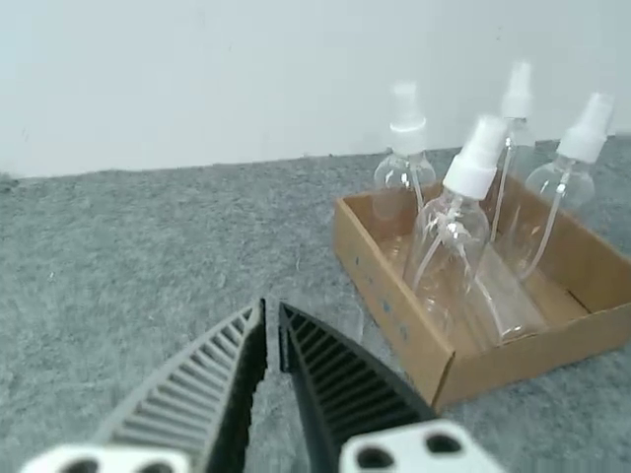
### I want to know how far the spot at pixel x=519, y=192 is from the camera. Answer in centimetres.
Looks like 35.3 cm.

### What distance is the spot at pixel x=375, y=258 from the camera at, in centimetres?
The camera is 29.3 cm from the spot at pixel x=375, y=258.

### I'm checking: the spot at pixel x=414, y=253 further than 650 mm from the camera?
No

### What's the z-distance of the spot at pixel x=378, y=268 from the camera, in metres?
0.291 m from the camera.

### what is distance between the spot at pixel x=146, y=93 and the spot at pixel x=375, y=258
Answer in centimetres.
approx 29.9 cm

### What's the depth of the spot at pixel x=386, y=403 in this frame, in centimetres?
8.8 cm or so.

